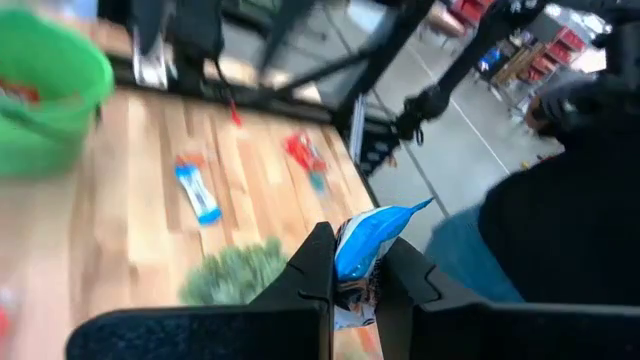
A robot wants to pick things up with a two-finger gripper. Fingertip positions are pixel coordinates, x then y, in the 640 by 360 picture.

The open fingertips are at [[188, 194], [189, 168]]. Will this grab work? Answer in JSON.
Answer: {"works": false, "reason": "finger_hits_object"}

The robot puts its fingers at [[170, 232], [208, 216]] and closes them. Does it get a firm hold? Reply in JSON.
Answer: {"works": false, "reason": "finger_hits_object"}

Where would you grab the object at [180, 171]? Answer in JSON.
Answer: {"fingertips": [[175, 199], [212, 189]]}

